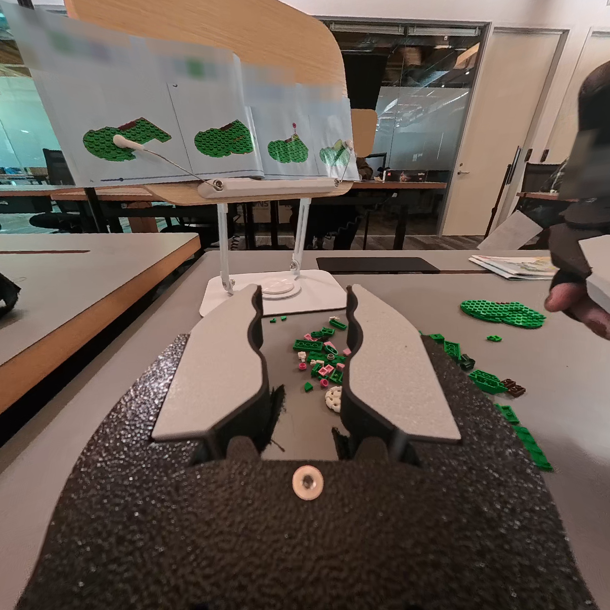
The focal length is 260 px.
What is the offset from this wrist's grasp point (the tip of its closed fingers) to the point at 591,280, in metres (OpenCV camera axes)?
(0.162, -0.005, 0.001)

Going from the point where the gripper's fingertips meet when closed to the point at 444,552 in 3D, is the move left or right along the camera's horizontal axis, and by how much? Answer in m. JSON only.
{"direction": "right", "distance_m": 0.022}

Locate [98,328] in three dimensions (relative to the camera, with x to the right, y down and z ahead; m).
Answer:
(-0.228, 0.026, 0.284)

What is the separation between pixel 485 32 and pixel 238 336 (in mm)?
4748

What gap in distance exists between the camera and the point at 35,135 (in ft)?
10.656

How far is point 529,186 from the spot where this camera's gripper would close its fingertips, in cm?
374.3

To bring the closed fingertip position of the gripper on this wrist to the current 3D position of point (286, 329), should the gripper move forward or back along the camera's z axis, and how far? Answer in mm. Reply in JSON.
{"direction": "forward", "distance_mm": 185}

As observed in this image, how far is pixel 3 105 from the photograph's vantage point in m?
3.091

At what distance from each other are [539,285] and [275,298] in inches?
18.94

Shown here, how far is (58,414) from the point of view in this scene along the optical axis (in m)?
0.210

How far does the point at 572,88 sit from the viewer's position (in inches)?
126.85

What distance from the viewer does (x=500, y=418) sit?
0.065 m

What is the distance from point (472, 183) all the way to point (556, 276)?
4586 mm

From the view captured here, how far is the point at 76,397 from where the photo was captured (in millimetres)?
226

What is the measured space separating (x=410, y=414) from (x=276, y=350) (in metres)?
0.232

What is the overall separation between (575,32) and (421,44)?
5.775ft

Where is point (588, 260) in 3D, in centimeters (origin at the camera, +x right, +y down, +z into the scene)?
(17.0, -2.7, 15.4)

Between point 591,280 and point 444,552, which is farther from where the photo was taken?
point 591,280

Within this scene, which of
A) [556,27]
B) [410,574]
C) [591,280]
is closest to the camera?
[410,574]

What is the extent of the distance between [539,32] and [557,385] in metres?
4.985

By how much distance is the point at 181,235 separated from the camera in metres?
0.590

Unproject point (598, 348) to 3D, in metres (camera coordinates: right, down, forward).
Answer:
(0.345, 0.051, 0.300)

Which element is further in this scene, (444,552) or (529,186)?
(529,186)

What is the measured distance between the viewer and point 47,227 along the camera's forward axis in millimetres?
2174

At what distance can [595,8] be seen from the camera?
2895 mm

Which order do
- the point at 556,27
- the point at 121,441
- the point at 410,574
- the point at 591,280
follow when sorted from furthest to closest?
1. the point at 556,27
2. the point at 591,280
3. the point at 121,441
4. the point at 410,574
